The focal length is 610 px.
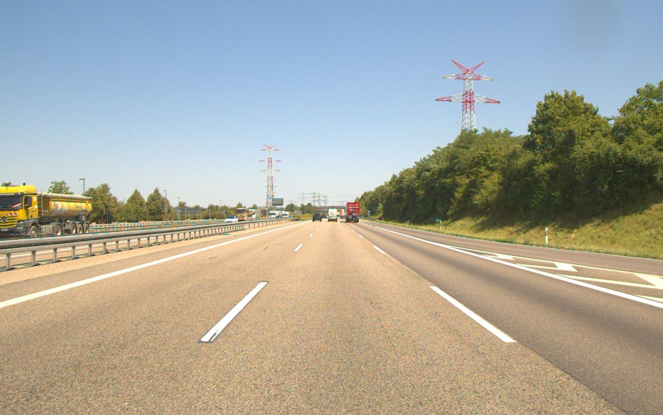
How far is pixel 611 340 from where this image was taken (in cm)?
762

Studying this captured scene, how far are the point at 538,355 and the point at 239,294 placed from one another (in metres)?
6.41

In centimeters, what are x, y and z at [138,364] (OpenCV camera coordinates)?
(-196, 152, 619)

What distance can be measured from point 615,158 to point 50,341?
3653 centimetres

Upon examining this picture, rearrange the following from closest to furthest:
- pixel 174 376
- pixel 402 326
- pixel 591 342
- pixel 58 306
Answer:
1. pixel 174 376
2. pixel 591 342
3. pixel 402 326
4. pixel 58 306

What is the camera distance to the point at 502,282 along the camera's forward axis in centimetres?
1443

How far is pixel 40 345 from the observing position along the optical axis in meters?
7.07

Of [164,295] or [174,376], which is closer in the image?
[174,376]

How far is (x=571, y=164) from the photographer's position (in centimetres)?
4232

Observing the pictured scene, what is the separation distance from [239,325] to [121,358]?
7.06 ft

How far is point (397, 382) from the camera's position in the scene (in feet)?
18.6

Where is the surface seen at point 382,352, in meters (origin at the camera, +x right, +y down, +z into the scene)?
(0.58, 1.56, 6.86)

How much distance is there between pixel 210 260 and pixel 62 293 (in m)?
8.69

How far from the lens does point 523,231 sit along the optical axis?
44.9m

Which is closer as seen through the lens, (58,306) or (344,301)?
(58,306)

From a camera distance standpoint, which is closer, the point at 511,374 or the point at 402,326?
the point at 511,374

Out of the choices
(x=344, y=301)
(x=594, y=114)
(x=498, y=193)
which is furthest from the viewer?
(x=498, y=193)

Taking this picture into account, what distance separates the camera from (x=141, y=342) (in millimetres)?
7264

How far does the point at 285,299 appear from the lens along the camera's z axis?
36.8 ft

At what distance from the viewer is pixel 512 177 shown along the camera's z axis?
53.5 metres

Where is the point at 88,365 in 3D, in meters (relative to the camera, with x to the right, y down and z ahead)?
(-2.46, 1.52, 6.20)

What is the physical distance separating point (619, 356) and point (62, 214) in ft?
151

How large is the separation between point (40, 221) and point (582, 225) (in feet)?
120
